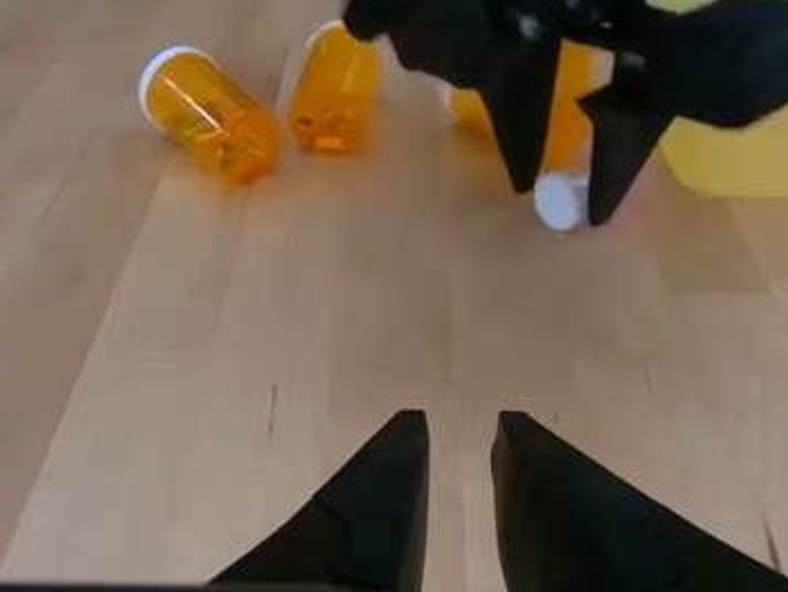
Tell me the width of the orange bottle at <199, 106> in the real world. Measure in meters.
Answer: 0.039 meters
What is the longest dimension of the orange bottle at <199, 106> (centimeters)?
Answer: 8.0 centimeters
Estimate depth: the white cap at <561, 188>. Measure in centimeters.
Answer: 33.5 centimeters
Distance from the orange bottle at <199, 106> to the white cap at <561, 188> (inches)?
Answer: 7.0 inches
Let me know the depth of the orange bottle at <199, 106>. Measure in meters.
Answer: 0.350 meters
